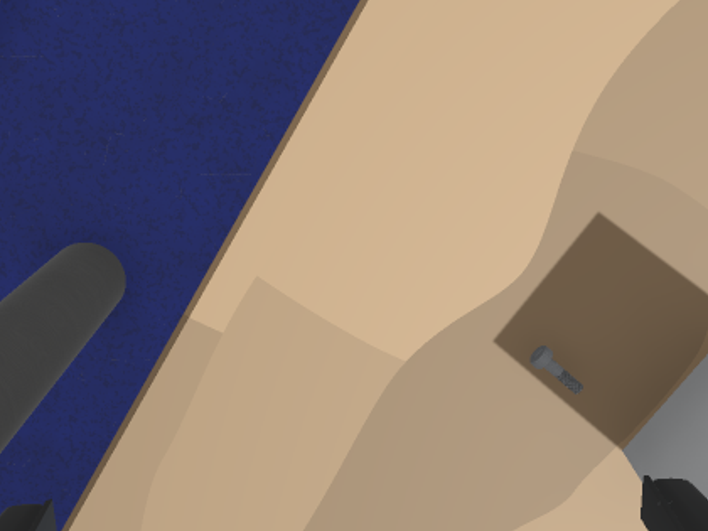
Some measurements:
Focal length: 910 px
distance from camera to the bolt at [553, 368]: 29 centimetres
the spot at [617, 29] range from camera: 27 centimetres
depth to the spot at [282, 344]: 29 centimetres
